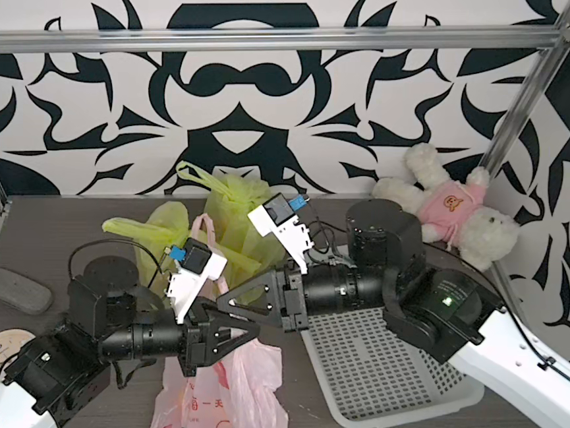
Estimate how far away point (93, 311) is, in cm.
48.7
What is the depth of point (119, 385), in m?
0.582
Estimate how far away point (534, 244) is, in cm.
104.4
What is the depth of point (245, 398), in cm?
62.6
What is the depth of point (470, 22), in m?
0.948
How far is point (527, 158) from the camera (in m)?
1.068
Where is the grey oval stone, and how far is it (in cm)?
(30, 297), 100.8 cm
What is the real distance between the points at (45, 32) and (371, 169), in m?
0.789
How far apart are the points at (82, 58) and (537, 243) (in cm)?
100.2
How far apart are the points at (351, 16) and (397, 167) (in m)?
0.403
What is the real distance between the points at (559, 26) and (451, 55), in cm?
18.6
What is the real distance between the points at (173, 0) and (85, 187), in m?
0.515
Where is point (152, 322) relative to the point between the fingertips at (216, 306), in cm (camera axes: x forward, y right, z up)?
-1.7, -7.2, -1.5
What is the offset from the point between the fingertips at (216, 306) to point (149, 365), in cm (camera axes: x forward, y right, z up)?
3.2, -8.2, -7.5
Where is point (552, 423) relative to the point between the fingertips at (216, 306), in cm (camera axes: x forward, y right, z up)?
-13.8, 29.7, -8.6
